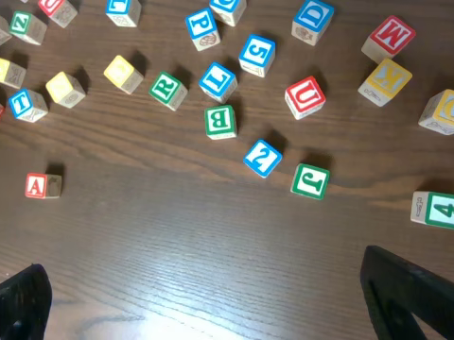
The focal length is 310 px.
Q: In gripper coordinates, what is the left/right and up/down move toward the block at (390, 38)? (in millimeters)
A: Right by 187 mm, up by 64 mm
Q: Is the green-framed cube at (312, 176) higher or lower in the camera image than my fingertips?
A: Higher
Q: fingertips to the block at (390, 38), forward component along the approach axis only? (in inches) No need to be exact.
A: 10 in
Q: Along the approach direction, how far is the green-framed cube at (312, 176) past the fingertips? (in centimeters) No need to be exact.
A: 20 cm
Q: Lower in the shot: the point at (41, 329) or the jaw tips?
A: The point at (41, 329)
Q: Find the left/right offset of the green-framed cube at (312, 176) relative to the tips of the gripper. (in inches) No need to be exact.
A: Right by 5 in
